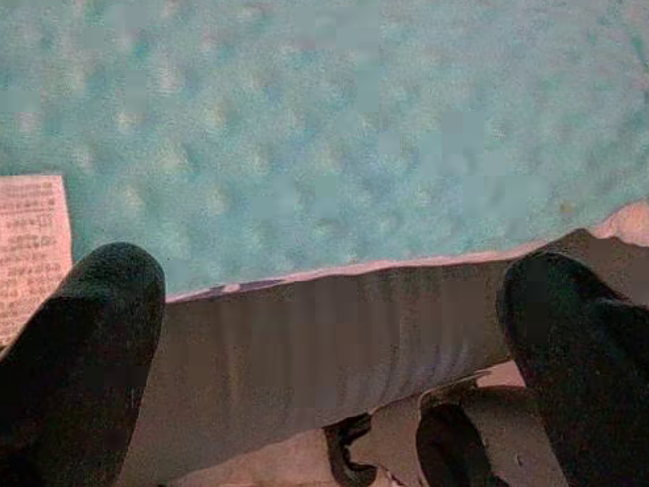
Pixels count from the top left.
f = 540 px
Between point (92, 267) and point (466, 29), the object deeper in the scene is point (466, 29).
Point (545, 73) lies at a distance from point (474, 353) of about 0.181 m.
Point (368, 327) and point (466, 29) sit about 0.162 m from each other.
Of point (545, 73) and point (368, 327), the lower depth value goes to point (545, 73).
Looking through the camera, point (443, 52) is about 0.230 m away.
